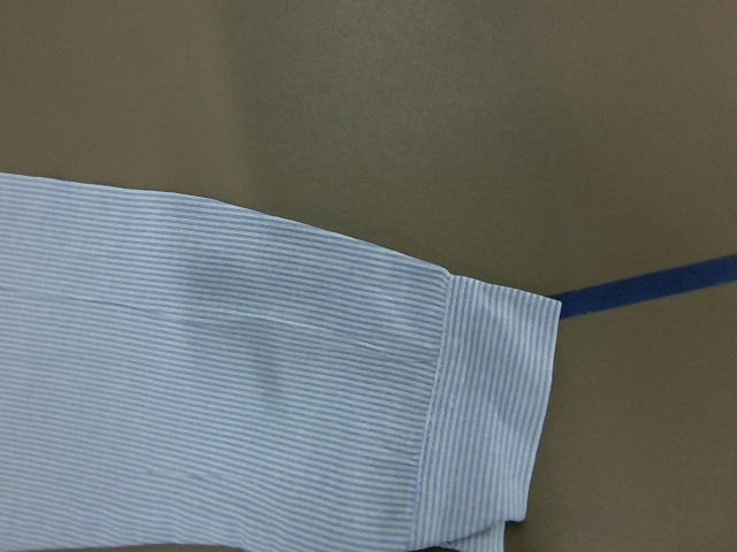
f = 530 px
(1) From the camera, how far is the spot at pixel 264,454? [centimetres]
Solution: 21.7 centimetres
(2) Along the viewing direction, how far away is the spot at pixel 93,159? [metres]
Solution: 0.235 metres
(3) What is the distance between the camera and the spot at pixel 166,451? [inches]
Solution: 8.9 inches
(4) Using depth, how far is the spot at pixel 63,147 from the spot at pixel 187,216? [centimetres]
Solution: 6.8 centimetres
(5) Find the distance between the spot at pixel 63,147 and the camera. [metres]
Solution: 0.237 metres
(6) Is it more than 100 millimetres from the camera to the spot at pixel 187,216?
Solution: yes
